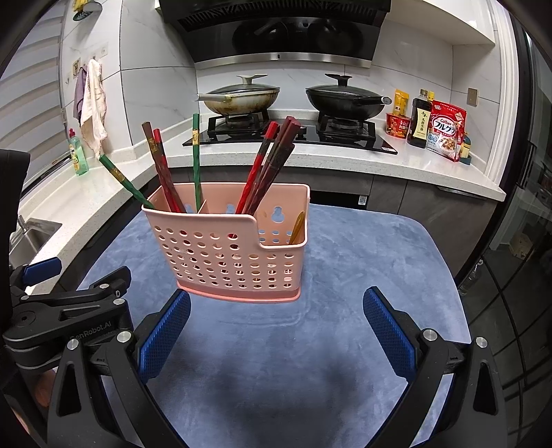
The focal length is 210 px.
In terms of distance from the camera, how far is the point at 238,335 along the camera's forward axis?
0.24m

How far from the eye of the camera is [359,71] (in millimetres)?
795

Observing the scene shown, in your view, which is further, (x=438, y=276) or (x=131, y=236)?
(x=131, y=236)

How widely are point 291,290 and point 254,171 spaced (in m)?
0.16

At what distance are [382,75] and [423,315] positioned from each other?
3.657ft

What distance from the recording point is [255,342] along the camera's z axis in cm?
23.5

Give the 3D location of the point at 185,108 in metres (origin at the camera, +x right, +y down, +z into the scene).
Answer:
(-0.470, -0.635, 0.892)

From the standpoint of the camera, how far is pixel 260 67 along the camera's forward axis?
85.3 cm

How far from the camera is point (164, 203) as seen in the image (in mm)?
245

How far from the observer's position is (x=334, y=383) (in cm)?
19.1

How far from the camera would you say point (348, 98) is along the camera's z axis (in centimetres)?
57.8

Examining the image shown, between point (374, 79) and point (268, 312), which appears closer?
point (268, 312)

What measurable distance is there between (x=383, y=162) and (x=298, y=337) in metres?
0.52

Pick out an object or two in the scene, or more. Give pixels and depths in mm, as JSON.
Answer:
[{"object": "small yellowish utensil", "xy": [297, 227], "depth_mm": 259}]

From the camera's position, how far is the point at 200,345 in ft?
0.74

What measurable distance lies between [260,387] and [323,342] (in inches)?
3.72

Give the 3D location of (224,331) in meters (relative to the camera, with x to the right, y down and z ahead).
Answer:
(-0.068, 0.126, 0.246)

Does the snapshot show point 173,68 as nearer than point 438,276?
No
